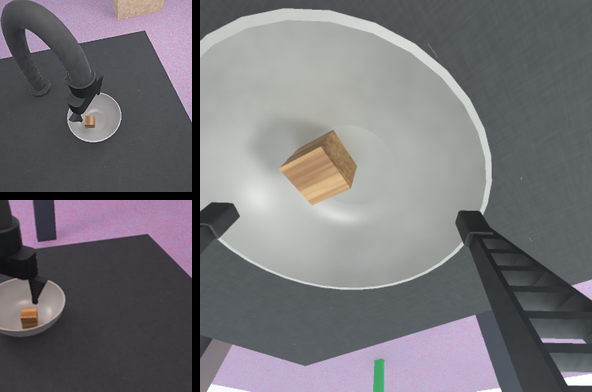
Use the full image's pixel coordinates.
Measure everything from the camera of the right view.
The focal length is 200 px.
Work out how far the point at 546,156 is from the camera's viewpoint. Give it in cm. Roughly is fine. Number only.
17
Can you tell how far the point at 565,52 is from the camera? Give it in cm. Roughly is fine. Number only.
13
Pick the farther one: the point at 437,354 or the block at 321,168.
point at 437,354
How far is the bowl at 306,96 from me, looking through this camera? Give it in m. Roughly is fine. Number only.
0.12
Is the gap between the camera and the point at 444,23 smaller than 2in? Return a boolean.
false
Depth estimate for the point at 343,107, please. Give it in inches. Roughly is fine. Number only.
5
